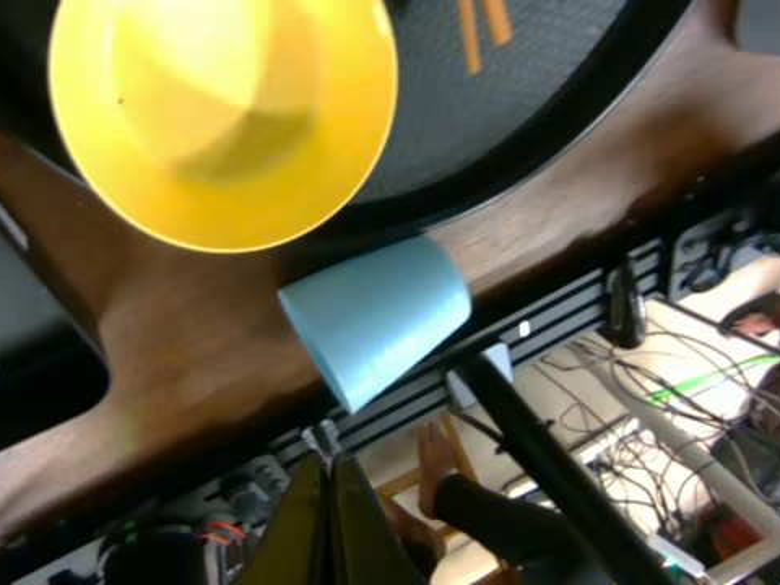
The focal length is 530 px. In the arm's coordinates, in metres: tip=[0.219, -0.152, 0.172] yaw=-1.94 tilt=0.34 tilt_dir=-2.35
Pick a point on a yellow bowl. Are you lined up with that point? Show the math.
Yellow bowl: at (223, 96)
Going straight down, the gripper lands at: (210, 157)
Gap right in the image ≈ 0.008 m
Gap up in the image ≈ 0.026 m
Image right, in the arm's axes = (cos(yaw), sin(yaw)) = (cos(-1.94), sin(-1.94)) = (-0.361, -0.933)
Image up, in the arm's axes = (-sin(yaw), cos(yaw)) = (0.933, -0.361)
Move = gap right × image right + gap up × image up = 0.008 × (-0.361, -0.933) + 0.026 × (0.933, -0.361) = (0.021, -0.017) m
Goal = tip + move = (0.219, -0.152) + (0.021, -0.017) = (0.240, -0.169) m
Length of the move = √(0.021² + (-0.017)²) = 0.027 m
Lined up (within 0.02 m)? 0.027 ≥ 0.02, so no
